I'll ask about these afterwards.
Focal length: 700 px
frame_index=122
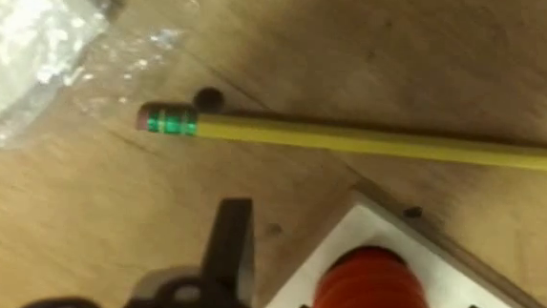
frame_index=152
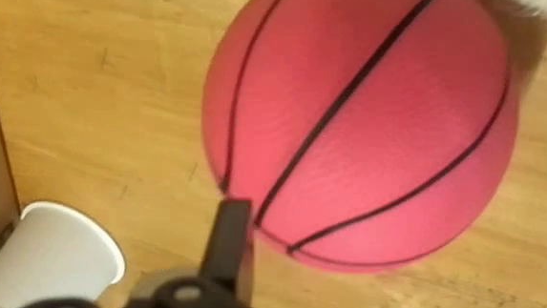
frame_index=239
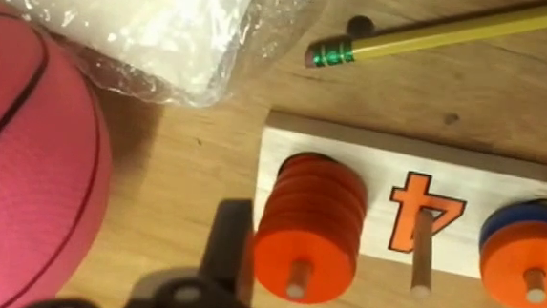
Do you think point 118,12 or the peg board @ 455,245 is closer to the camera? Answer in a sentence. From the camera's viewpoint, the closer of point 118,12 and the peg board @ 455,245 is point 118,12.
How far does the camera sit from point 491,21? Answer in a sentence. In camera coordinates, point 491,21 has a depth of 226 mm.
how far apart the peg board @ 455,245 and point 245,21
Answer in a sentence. Measured point to point, the peg board @ 455,245 and point 245,21 are 124 mm apart.
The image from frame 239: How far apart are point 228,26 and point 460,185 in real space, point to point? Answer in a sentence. Going straight from point 228,26 to point 460,185 covers 105 mm.
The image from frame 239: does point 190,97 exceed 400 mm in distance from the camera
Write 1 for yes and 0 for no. 0
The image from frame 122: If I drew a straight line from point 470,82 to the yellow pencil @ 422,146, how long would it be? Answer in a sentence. A straight line from point 470,82 to the yellow pencil @ 422,146 would be 25 mm long.
